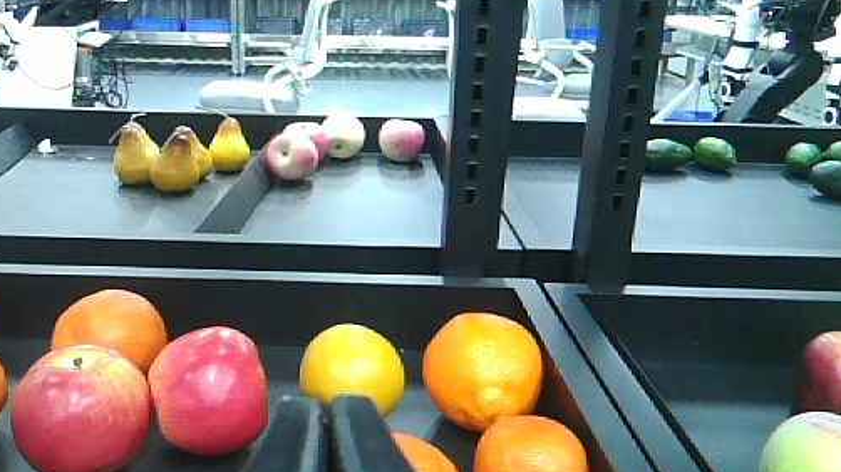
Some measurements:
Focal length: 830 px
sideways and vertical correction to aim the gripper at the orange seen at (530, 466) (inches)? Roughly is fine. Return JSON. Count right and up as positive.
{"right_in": 5, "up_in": -10}
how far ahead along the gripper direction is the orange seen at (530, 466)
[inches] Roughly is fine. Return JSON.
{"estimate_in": 13}
